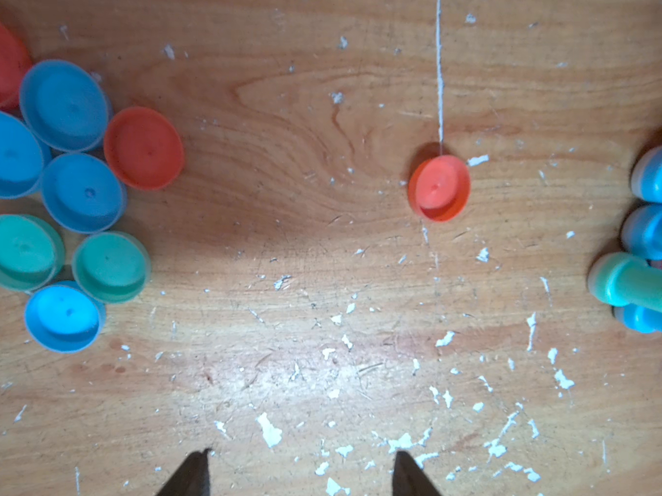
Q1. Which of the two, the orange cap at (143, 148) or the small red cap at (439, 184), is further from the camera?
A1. The small red cap is further.

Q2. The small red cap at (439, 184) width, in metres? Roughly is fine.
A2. About 0.03 metres, judging by the image.

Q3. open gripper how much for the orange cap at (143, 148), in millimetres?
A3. 27 millimetres, roughly.

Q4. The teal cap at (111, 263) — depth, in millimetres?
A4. The depth is 129 millimetres.

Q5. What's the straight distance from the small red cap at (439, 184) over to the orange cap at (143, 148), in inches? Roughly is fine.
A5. They're about 5 inches apart.

